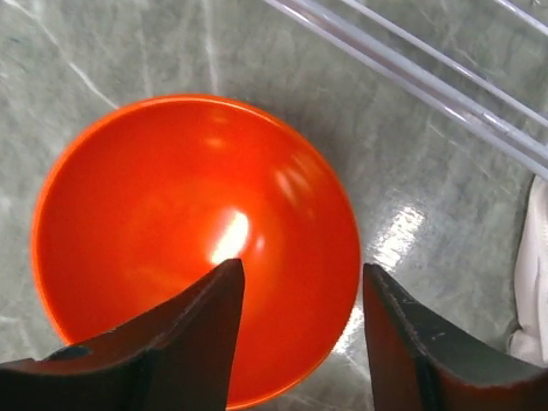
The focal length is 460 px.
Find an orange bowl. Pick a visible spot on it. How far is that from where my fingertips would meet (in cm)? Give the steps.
Where the fingertips would meet: pixel (302, 273), depth: about 14.9 cm
Orange bowl: pixel (183, 183), depth: about 18.0 cm
Forward = object depth - fingertip depth = 18.0 - 14.9 = 3.1 cm
Right of the fingertips: about -4.8 cm
Down from the fingertips: about -3.1 cm
Straight-line distance = sqrt(forward^2 + right^2 + down^2) = sqrt(3.1^2 + (-4.8)^2 + (-3.1)^2) = 6.5 cm
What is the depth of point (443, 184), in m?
0.21
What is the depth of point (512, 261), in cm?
21.6
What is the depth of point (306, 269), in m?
0.18
